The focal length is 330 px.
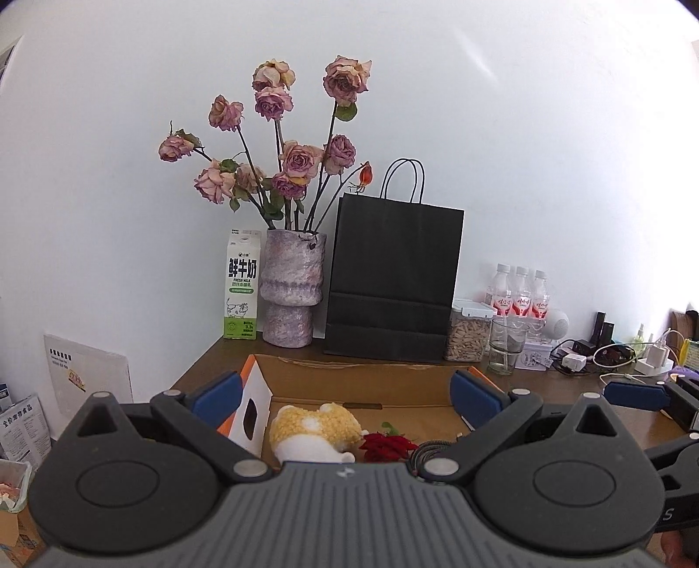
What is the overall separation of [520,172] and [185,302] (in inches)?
36.19

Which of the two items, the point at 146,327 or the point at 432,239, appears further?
the point at 146,327

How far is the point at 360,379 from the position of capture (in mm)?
453

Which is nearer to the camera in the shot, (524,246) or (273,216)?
(273,216)

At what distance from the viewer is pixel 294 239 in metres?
0.62

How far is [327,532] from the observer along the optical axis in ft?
0.14

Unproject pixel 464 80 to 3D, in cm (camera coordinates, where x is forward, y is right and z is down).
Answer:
(67.0, 30.0, -54.4)

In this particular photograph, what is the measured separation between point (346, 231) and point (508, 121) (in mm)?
534

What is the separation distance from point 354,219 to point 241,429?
460 mm

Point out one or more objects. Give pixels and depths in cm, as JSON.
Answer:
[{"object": "plush toy", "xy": [315, 431], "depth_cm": 30.4}]

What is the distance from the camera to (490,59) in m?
0.66

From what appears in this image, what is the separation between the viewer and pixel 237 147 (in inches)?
27.34

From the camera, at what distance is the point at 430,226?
2.083ft

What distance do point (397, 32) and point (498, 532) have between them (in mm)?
942

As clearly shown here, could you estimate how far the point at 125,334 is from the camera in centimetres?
77.1

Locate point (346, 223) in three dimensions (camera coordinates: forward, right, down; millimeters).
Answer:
(636, -2, -135)

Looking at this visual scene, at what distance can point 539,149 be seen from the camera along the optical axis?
70.3 centimetres

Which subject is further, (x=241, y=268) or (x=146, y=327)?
(x=146, y=327)
